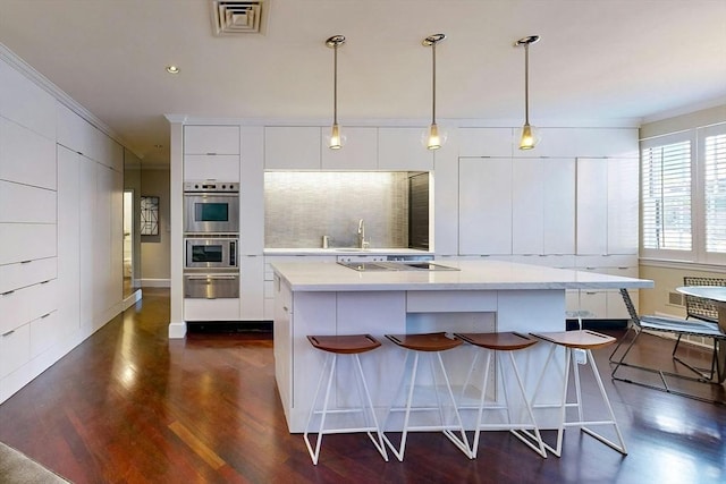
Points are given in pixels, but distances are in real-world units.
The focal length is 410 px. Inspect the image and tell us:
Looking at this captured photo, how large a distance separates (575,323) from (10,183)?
18.7 feet

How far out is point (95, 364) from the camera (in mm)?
3600

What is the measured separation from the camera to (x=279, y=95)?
3.86 m

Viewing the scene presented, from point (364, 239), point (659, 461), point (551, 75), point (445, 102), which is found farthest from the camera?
point (364, 239)

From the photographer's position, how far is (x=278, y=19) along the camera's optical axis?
8.11ft

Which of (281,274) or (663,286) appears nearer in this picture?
(281,274)

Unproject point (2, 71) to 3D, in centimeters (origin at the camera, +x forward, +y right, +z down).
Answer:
(285, -250, -118)

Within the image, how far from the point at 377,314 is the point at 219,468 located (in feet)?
3.66

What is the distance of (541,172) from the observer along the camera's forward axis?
4859 mm

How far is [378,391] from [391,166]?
2979 mm

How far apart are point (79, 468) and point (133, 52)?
8.56 ft

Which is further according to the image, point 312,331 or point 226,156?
point 226,156

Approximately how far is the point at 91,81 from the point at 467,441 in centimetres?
394

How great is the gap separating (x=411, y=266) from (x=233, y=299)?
2.53 metres

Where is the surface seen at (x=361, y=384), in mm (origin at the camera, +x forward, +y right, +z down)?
(2400, -10, 835)

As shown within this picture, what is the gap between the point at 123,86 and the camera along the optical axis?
3.57 m

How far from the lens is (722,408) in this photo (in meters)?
2.77

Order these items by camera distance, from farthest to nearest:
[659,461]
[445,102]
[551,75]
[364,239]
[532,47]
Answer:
[364,239]
[445,102]
[551,75]
[532,47]
[659,461]

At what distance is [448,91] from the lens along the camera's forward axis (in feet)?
12.4

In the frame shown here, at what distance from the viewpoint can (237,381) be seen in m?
3.21

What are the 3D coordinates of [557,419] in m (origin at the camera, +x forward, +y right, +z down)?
(2.47, 1.17, 1.07)

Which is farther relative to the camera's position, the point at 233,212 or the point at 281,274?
the point at 233,212

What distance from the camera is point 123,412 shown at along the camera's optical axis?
2.64 m
